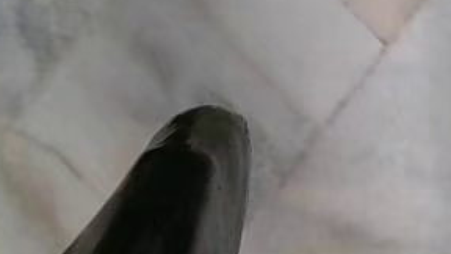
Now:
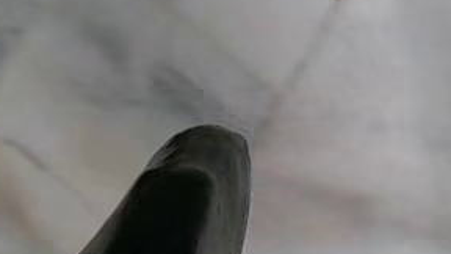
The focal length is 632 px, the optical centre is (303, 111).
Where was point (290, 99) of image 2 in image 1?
[328, 135]
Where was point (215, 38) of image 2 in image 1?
[261, 67]
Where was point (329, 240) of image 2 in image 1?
out of view
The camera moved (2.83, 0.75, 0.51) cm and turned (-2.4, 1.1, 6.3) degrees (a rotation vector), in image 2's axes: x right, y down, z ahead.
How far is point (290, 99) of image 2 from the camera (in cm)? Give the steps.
Match in image 1: (328, 135)
Lens distortion: small
Without the rotation = (328, 135) rotated by (2.4, -1.1, -6.3) degrees = (317, 106)
Parallax in x = 317 − 290 = 27 px
Pixels from centre = 317 − 303 = 14 px
Depth = (focal length × move right − pixels from centre × move ahead) ÷ parallax = (632 × 2.83 − 14 × 0.51) ÷ 27 = (1788.56 − 7.14) ÷ 27 = 1781.42 ÷ 27 = 66.0 cm
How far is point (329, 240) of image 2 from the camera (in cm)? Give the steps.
Match in image 1: out of view, so can't triangulate
Depth ≈ 64.2 cm
